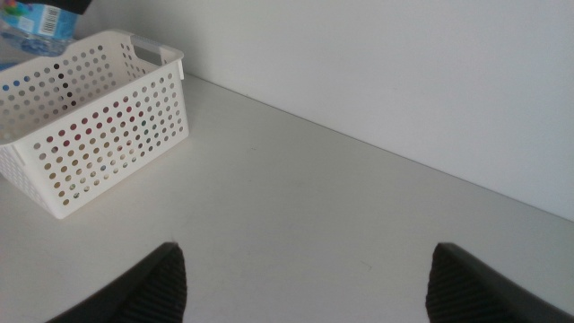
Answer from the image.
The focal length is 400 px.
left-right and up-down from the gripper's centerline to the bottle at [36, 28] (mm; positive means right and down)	(-251, -55)
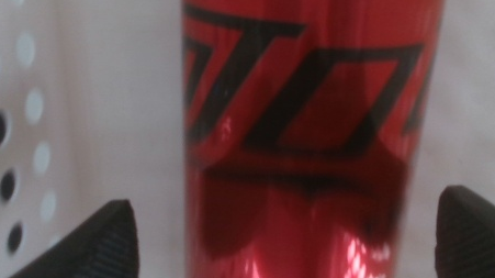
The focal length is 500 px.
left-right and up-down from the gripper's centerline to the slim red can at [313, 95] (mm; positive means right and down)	(+7, -25)
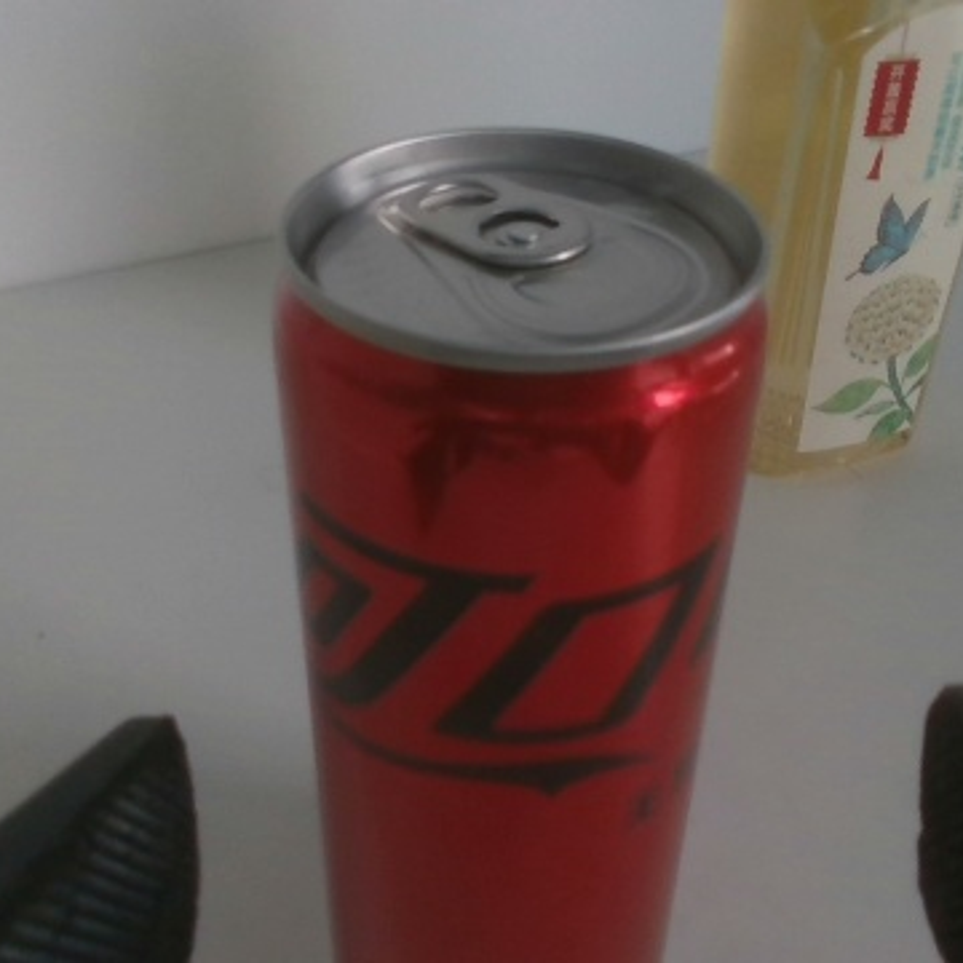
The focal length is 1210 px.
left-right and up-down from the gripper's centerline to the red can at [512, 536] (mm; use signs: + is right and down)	(-5, -24)
